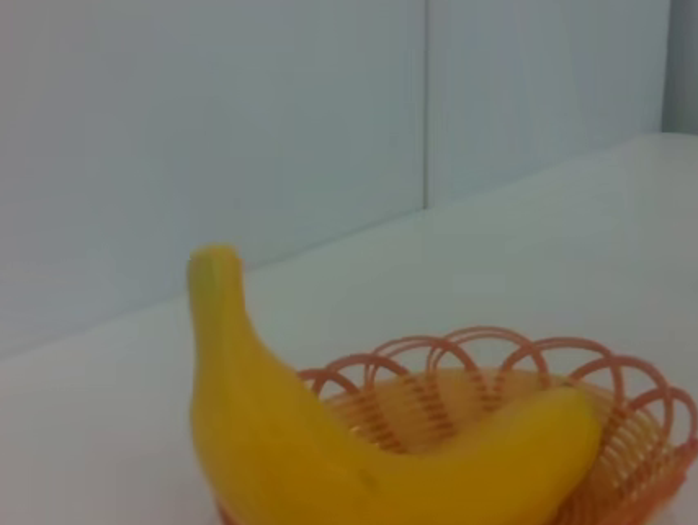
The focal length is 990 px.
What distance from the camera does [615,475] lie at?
35.9 cm

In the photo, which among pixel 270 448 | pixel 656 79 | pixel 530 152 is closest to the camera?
pixel 270 448

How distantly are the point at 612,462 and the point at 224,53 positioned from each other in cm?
32.0

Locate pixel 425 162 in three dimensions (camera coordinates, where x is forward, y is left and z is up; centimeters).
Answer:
(72.7, -5.6, 7.3)

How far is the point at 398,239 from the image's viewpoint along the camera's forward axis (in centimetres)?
67.6

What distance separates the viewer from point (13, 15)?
1.518 feet

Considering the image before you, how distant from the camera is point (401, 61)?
2.229 feet

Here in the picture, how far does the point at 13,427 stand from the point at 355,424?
166mm

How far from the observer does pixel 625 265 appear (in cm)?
61.8

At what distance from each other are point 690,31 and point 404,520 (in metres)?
0.80

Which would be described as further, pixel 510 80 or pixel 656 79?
pixel 656 79

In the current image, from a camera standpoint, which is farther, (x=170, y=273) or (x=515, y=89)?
(x=515, y=89)

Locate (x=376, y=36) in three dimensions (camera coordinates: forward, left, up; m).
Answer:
(0.655, -0.018, 0.149)

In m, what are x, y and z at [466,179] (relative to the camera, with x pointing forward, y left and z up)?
(0.770, -0.090, 0.064)

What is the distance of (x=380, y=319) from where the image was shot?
0.54 m

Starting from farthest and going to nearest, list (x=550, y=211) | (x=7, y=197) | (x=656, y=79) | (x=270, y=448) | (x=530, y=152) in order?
(x=656, y=79) → (x=530, y=152) → (x=550, y=211) → (x=7, y=197) → (x=270, y=448)

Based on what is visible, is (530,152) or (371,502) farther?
(530,152)

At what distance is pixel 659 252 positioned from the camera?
640 millimetres

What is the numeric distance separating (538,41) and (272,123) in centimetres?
29.4

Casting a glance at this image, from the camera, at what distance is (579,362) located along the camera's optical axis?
0.49m

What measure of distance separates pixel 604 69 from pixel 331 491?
70.3 cm

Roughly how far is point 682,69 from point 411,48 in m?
0.40

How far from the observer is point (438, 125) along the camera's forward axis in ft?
2.39
